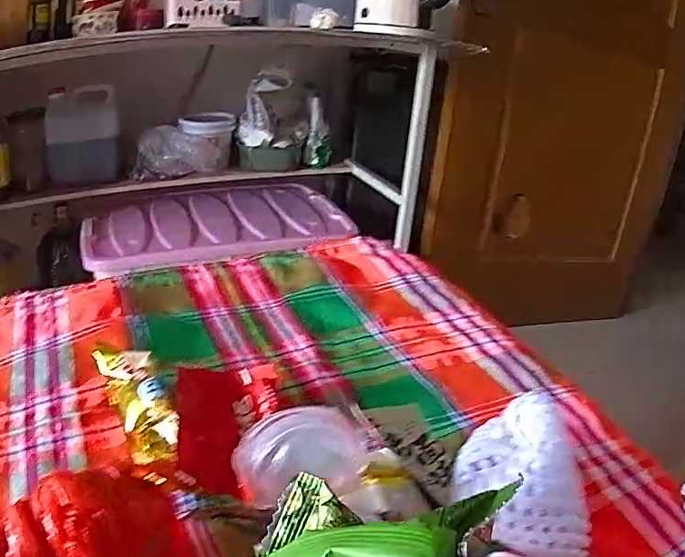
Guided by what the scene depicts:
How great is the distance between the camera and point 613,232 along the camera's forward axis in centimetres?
151.1

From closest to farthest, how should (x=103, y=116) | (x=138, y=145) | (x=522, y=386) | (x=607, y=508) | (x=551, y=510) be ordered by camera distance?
(x=551, y=510)
(x=607, y=508)
(x=522, y=386)
(x=103, y=116)
(x=138, y=145)

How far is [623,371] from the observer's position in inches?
55.70

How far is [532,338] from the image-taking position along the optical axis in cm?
148.8

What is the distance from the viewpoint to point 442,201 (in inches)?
50.10

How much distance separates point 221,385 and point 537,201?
122.7cm

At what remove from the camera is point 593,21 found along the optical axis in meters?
1.17

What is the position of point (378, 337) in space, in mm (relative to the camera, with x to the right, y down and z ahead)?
(25, 41, 392)

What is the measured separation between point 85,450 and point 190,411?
6.3 centimetres

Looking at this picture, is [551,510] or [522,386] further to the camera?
[522,386]

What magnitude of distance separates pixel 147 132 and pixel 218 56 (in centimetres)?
27.3

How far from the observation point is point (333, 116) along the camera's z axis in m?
1.36

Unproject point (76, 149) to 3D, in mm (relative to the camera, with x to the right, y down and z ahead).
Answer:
(-550, -306, 1083)

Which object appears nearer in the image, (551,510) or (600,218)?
(551,510)

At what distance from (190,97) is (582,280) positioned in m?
1.16

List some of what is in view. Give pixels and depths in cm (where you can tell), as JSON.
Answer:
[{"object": "red plastic bag", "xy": [45, 555], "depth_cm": 16.0}, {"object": "wooden door", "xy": [573, 81], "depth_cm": 123.8}, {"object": "gold wrapper", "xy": [140, 400], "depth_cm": 27.0}, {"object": "purple-lidded box", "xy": [209, 227], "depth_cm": 109.9}, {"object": "red wrapper", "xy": [213, 418], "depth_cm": 27.4}, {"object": "clear plastic cup", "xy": [291, 455]}]

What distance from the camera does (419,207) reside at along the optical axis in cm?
131.2

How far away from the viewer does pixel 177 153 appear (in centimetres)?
115.1
